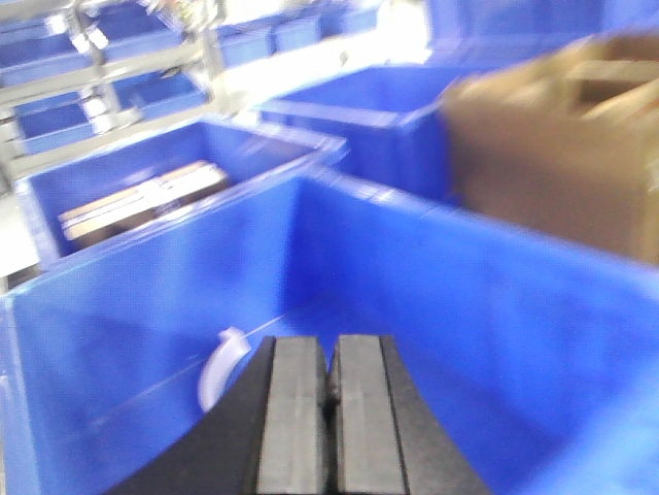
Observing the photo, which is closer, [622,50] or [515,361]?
[515,361]

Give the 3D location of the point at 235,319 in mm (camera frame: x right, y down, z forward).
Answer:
(-90, 105, 572)

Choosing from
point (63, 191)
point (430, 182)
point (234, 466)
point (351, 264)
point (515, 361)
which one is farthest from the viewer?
point (63, 191)

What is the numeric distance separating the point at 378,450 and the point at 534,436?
372 mm

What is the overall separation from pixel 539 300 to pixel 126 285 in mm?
368

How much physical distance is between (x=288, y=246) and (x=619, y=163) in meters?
0.338

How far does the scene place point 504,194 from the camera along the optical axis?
0.617 meters

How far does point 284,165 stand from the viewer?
2.094ft

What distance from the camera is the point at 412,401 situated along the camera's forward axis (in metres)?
0.091

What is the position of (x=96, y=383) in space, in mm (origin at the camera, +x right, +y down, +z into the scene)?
(-214, 154, 503)

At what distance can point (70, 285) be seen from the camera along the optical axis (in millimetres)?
474

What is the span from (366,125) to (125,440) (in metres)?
0.477

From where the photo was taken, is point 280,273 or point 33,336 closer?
point 33,336

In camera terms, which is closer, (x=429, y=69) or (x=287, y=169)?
(x=287, y=169)

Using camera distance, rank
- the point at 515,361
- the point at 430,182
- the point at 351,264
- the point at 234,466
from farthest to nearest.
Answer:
the point at 430,182
the point at 351,264
the point at 515,361
the point at 234,466

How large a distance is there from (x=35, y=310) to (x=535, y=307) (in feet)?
1.370

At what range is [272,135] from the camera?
0.716m

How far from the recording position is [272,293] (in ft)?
1.952

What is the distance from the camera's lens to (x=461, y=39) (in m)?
1.065

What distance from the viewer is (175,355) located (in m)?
0.542

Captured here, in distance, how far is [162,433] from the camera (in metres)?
0.486

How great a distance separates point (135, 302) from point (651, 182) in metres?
0.468

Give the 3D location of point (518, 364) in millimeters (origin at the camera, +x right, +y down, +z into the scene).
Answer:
(156, 107, 394)
